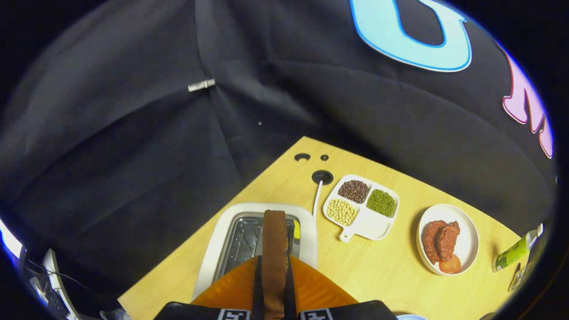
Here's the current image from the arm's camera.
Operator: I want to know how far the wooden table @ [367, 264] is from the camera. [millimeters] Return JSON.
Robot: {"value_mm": 298}
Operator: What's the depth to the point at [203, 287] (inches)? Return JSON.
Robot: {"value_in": 5.7}
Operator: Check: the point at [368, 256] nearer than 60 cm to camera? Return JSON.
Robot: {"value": true}
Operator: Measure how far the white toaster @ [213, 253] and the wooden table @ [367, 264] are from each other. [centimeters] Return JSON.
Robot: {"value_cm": 29.0}
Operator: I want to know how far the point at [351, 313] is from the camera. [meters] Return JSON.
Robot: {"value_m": 0.053}
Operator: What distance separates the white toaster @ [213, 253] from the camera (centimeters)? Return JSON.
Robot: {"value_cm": 18.2}
